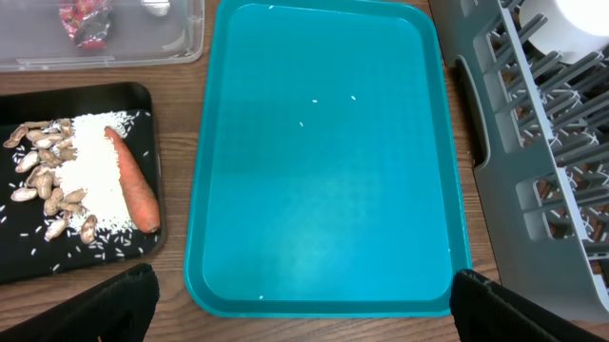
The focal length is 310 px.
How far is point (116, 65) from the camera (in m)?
0.374
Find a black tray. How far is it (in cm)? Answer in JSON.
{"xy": [43, 105], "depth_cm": 32.5}
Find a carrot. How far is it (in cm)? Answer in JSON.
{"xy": [140, 199], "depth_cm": 30.3}
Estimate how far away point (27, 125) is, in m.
0.334
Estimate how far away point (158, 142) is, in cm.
35.0
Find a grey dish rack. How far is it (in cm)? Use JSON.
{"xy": [538, 98], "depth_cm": 30.8}
